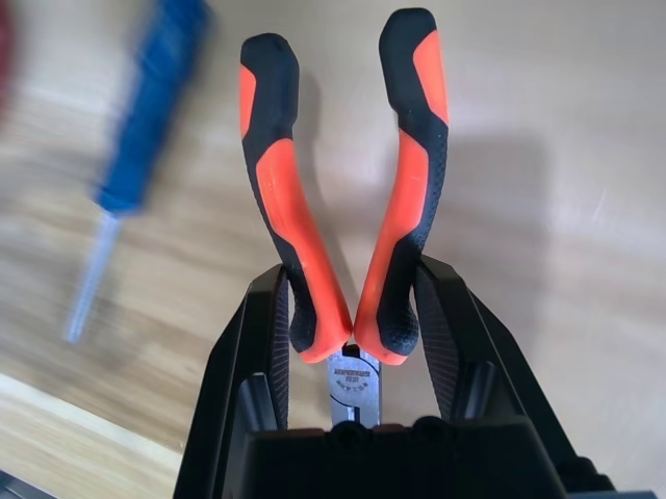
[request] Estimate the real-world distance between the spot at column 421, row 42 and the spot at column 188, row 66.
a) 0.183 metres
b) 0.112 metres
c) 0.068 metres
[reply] b)
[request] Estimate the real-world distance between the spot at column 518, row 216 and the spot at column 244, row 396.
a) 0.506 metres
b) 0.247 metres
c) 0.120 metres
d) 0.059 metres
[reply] c)
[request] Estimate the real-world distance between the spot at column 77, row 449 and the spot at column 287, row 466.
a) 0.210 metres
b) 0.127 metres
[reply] a)
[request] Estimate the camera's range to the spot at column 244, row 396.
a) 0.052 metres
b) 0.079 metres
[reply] b)
